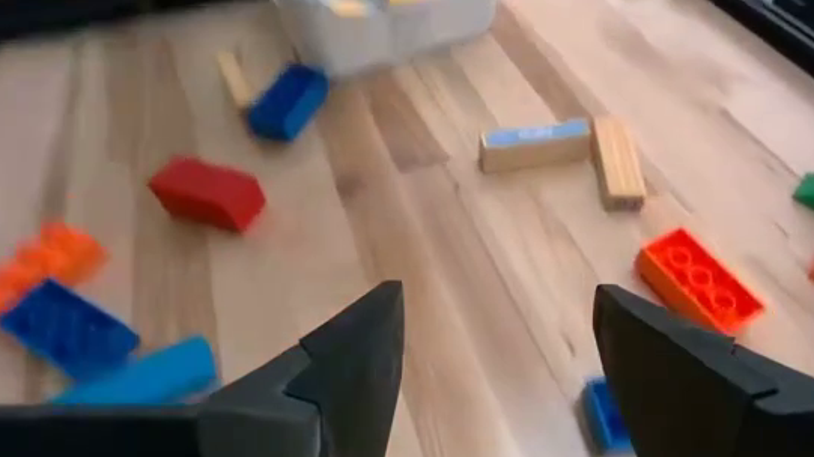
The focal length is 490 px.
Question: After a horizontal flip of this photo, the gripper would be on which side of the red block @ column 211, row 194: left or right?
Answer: Left.

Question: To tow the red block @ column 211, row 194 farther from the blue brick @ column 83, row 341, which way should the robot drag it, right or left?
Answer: Right.

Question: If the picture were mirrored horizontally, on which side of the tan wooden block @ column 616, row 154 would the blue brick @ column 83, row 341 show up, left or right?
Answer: Right.

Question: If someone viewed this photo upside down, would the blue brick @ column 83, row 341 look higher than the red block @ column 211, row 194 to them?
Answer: Yes.

